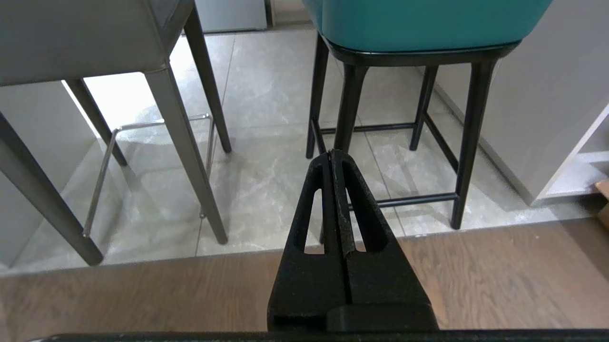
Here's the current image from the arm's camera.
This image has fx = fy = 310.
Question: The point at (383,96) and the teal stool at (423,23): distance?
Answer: 101.9 cm.

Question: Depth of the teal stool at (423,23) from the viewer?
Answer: 47.6 cm.

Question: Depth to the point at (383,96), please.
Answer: 146.9 cm.

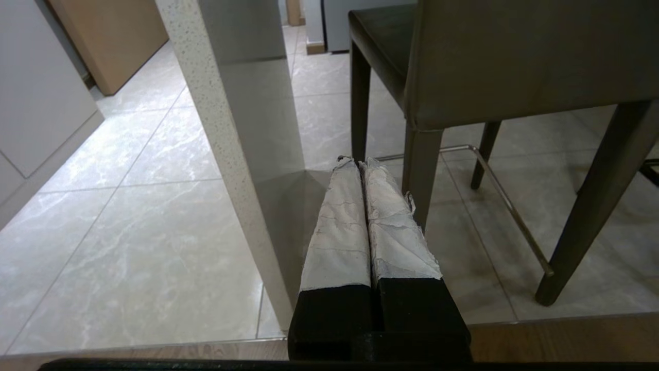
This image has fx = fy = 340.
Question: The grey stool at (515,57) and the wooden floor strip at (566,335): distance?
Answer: 67.8 cm.

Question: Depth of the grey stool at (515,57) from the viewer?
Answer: 37.5 cm.

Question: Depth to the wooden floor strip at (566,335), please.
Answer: 73.9 cm.

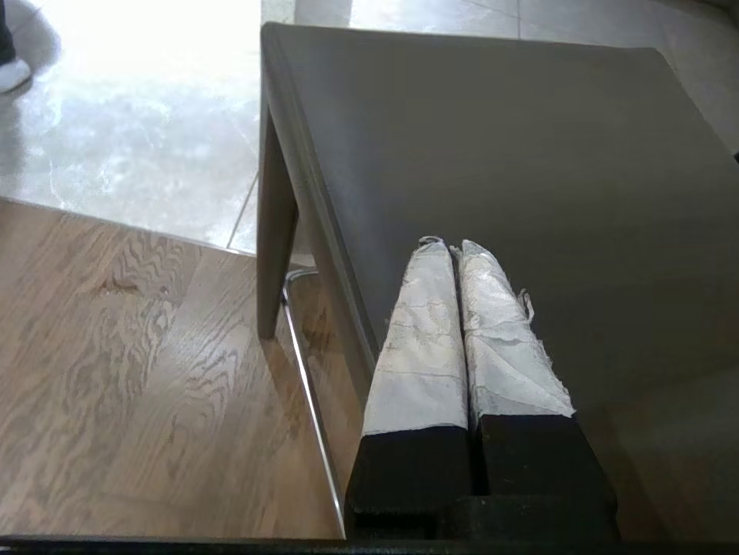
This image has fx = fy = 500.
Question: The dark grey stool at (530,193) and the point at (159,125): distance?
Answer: 97.9 cm.

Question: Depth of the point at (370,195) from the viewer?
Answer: 32.3 cm.

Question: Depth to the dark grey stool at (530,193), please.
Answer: 33.7 cm.

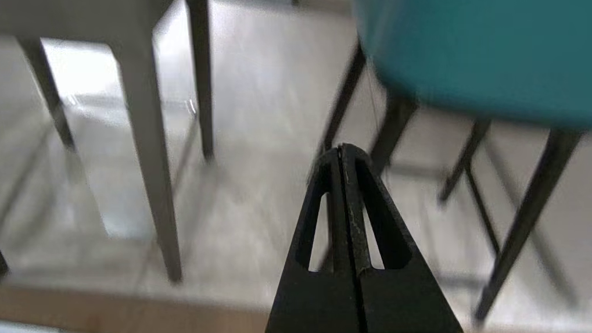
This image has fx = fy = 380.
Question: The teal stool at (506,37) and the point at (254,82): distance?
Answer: 116.7 cm.

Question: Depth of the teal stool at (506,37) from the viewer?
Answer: 37.9 cm.

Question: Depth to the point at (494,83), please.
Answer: 42.2 cm.

